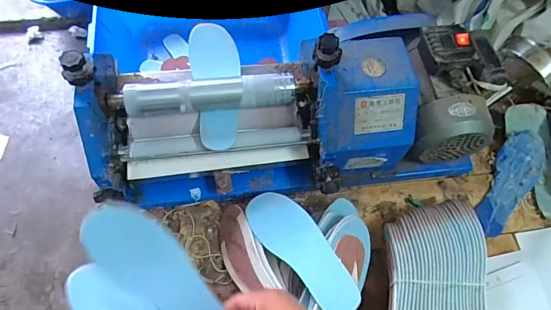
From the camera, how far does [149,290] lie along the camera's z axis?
483 millimetres

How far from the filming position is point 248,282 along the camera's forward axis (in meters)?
0.611

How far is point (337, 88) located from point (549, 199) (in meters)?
0.501

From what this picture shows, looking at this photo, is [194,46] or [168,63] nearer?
[194,46]

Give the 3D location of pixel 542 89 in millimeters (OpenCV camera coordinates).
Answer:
(527, -130, 776)

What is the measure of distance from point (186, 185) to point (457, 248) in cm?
46.5

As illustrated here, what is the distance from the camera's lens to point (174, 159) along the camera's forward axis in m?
0.634

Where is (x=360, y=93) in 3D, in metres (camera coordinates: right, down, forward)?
(0.125, -0.091, 0.583)

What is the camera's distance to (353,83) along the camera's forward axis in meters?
0.589

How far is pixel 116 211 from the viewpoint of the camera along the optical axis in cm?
46.8

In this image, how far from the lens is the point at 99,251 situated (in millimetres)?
475

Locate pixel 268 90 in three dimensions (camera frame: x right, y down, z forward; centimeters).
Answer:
(-1.1, -10.0, 61.0)

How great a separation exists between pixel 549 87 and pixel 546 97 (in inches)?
1.02

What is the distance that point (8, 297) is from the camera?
1253 mm

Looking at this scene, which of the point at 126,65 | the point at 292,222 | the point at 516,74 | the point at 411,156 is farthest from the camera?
the point at 126,65

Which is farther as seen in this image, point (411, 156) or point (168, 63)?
point (168, 63)

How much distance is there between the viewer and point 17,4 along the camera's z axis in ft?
5.716

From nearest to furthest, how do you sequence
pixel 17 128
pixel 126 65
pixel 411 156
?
pixel 411 156 < pixel 126 65 < pixel 17 128

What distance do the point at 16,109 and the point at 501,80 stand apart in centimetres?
169.0

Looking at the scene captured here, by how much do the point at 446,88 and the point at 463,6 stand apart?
2.150 ft

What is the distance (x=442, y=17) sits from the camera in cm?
120.6

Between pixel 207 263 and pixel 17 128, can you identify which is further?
pixel 17 128

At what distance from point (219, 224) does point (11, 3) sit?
169.0 centimetres
